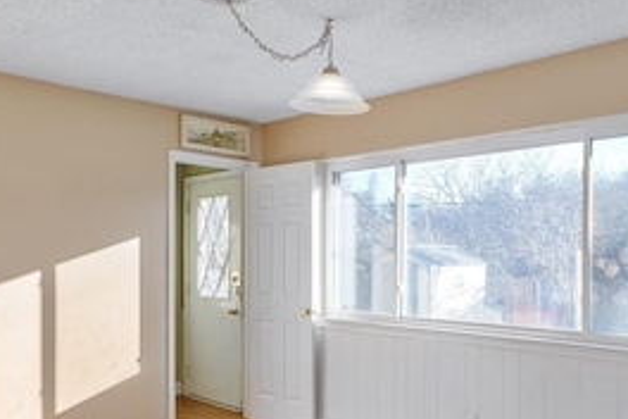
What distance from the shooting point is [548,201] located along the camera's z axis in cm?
372

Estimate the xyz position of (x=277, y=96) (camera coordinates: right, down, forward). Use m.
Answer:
(-0.24, -0.76, 4.58)

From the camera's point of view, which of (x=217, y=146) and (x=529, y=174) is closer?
(x=529, y=174)

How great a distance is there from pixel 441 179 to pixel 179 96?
74.4 inches

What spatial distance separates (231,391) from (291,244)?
160cm

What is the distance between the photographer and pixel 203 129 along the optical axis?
16.8ft

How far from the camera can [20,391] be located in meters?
4.07

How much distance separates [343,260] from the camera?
4931 millimetres

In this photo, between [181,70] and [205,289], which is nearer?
[181,70]

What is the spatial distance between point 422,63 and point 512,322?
1.63 m

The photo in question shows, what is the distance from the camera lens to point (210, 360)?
597 cm

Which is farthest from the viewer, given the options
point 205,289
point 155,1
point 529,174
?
point 205,289

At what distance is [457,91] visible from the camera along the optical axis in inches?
164

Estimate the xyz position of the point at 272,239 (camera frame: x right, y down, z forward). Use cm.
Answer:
(-31, 25, 517)

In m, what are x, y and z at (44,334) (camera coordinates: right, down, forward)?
(-1.71, 0.81, 4.21)

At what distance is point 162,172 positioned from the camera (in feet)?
15.9

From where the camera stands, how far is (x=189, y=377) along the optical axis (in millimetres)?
6210

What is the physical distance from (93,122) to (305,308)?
1.97 metres

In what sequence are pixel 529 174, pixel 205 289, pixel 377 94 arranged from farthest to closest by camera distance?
pixel 205 289
pixel 377 94
pixel 529 174

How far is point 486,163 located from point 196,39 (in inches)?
74.3

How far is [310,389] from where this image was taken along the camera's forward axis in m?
4.78

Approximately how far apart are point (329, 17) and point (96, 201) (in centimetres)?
224
